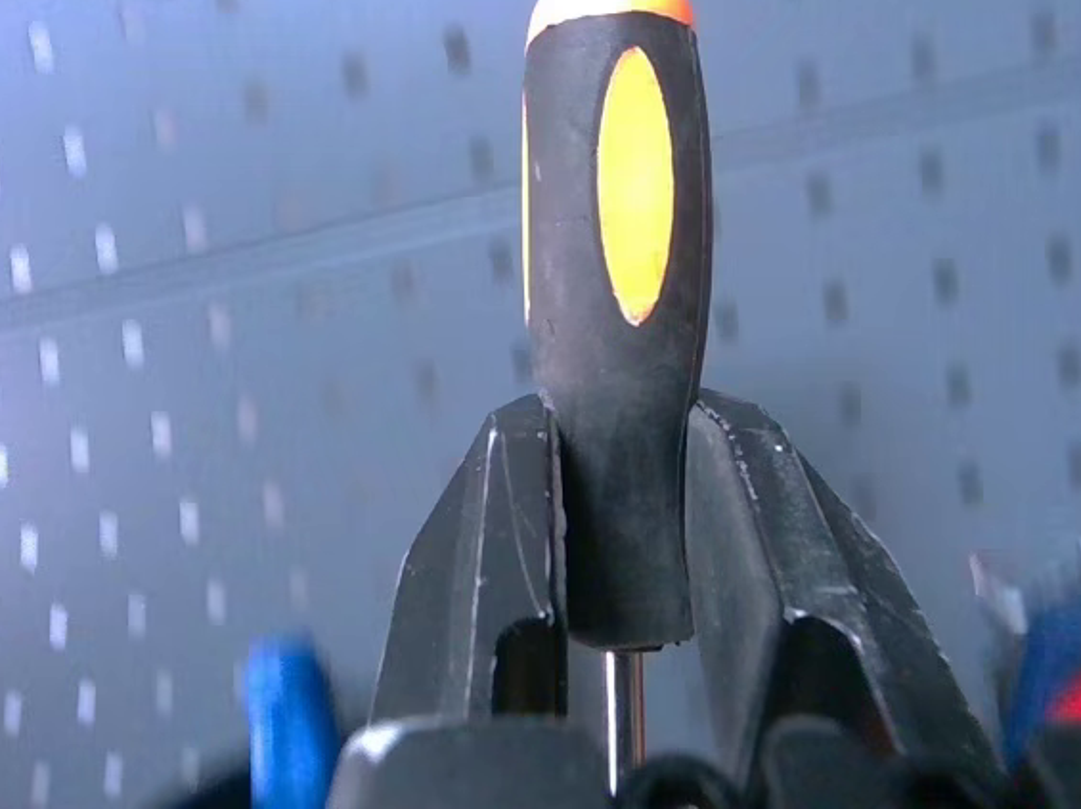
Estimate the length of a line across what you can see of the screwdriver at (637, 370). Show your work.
True span ≈ 2.0 cm
Edges: (534, 370), (699, 370)
Apparent span = 699 - 534 = 165 px
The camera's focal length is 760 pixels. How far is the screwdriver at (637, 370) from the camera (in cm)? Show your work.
Depth = focal length · true span / apparent span = 760 · 2.0 / 165 = 9.2 cm
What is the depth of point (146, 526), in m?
0.224
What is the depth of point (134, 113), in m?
0.198
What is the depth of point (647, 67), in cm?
8.9
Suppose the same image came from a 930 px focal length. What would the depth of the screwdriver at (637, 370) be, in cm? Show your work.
Depth = focal length · true span / apparent span = 930 · 2.0 / 165 = 11.3 cm
